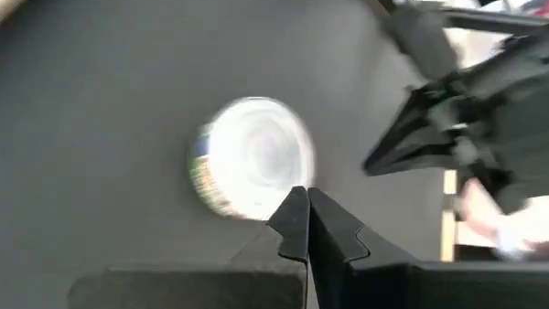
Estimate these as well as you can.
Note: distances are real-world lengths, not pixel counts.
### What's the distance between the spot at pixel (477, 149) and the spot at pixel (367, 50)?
213 mm

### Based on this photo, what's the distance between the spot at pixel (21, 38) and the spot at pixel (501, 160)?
284 mm

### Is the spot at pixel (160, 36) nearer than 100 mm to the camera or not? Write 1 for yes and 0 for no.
0

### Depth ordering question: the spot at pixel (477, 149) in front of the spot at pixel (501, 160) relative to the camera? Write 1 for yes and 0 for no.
0

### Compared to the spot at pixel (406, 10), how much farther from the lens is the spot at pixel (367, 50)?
189 mm

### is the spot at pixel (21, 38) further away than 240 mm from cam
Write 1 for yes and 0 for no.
0

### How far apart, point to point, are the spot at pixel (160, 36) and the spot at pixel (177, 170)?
96 mm

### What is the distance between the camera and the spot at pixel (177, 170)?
201 mm

